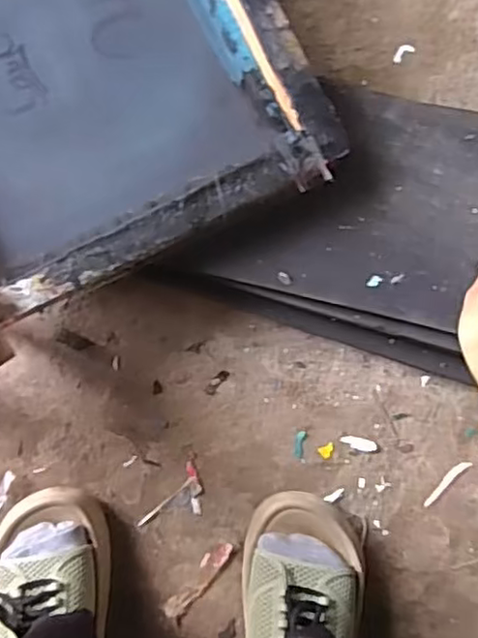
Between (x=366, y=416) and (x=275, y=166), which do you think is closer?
(x=275, y=166)

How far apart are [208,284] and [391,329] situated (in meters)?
0.171

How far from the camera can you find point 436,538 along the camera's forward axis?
588 millimetres

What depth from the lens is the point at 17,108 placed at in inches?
21.56

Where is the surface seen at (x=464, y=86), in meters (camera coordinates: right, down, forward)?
(0.215, -0.222, 0.629)

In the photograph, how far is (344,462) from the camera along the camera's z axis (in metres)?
0.598

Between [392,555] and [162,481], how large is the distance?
0.718 ft

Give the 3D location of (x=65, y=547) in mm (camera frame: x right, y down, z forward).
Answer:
(-151, 198, 547)

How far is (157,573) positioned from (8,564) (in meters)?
0.132

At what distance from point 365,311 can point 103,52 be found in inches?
12.66

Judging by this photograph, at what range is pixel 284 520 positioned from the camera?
55.4 centimetres

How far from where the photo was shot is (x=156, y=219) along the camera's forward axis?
51.4 cm

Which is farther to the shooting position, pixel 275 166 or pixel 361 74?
pixel 361 74

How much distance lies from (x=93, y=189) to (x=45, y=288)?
10.7 centimetres

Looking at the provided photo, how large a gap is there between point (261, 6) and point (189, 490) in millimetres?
421

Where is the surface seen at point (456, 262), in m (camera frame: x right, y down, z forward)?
(0.182, -0.047, 0.553)

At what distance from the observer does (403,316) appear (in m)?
0.542

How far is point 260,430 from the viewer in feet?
1.953

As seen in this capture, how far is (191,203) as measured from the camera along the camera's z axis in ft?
1.691

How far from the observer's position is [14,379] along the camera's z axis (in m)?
0.592
